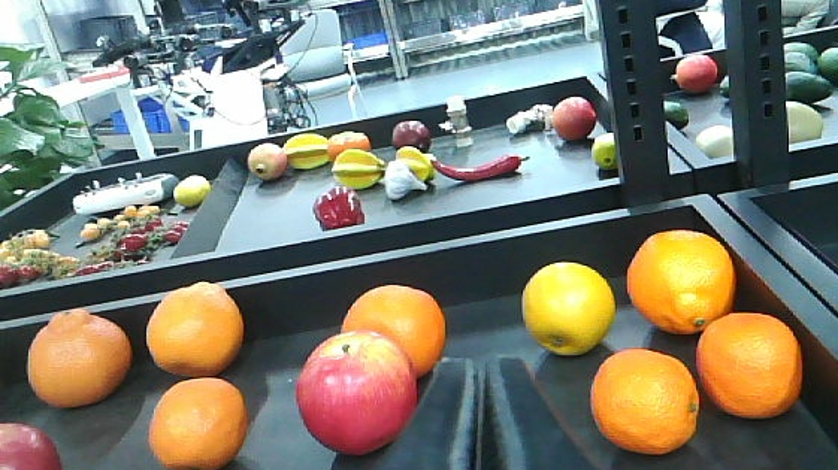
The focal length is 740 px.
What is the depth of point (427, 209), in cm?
114.1
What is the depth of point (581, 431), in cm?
57.4
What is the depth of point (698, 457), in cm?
52.1
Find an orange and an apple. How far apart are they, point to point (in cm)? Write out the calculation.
Orange: at (749, 352), depth ≈ 52.2 cm
Apple: at (356, 390), depth ≈ 56.2 cm
Offset in the image plane ≈ 28.5 cm
Depth offset = 56.2 − 52.2 = 4.0 cm
Straight-line distance = √(offset in the image plane² + depth offset²) = √(28.5² + 4.0²) = 28.8 cm
